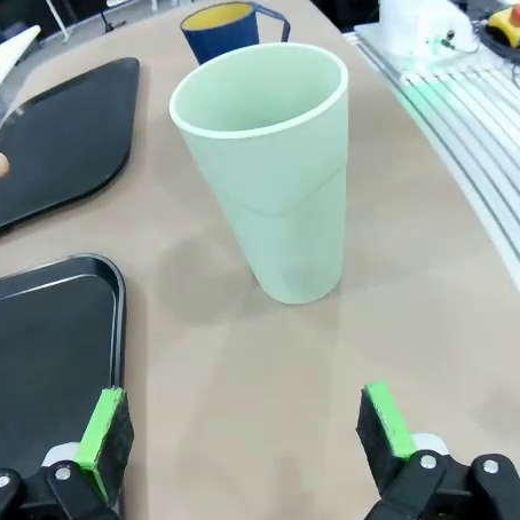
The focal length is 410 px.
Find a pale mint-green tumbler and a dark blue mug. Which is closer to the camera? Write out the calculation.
Pale mint-green tumbler: pixel (259, 113), depth ~ 22.8 cm
Dark blue mug: pixel (218, 29), depth ~ 34.0 cm
Comparison: 22.8 < 34.0
Answer: pale mint-green tumbler
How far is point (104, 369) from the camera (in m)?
0.30
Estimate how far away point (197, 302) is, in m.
0.32
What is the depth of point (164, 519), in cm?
22.9
